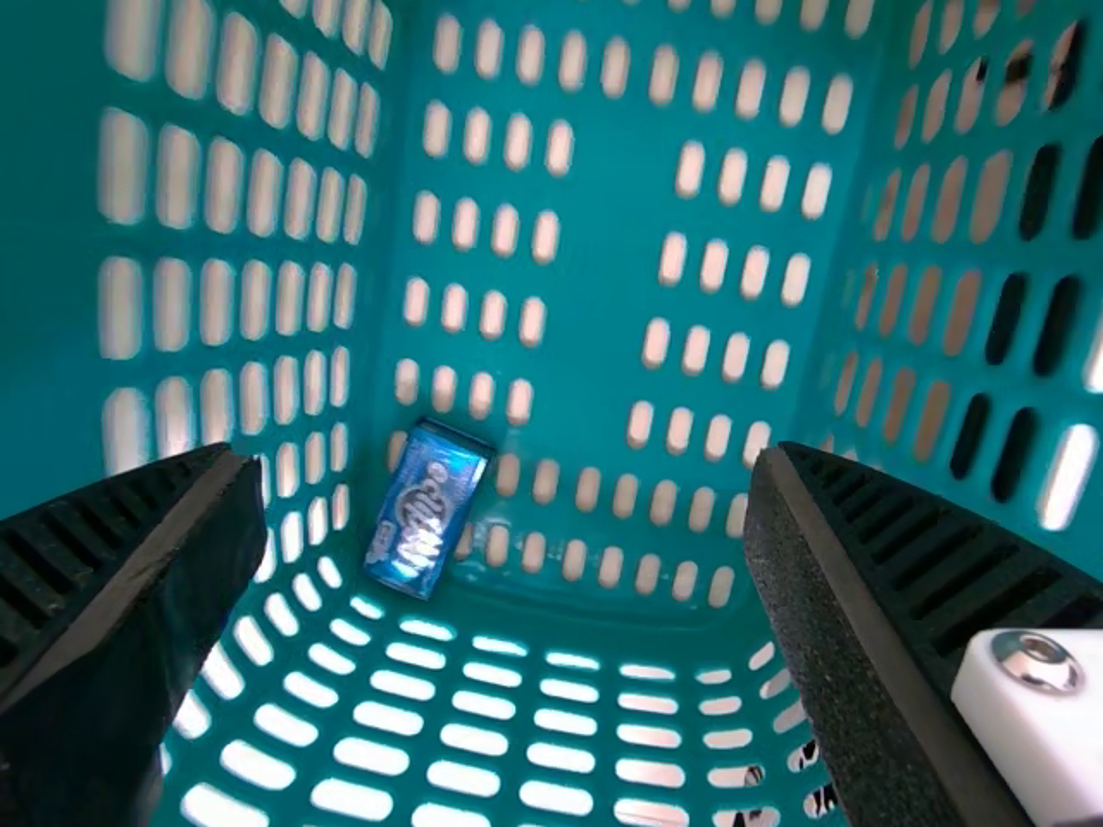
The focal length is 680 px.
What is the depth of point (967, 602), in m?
0.08
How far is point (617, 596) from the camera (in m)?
0.33
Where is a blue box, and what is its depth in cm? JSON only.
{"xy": [426, 509], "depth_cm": 30.3}
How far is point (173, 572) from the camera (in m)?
0.09
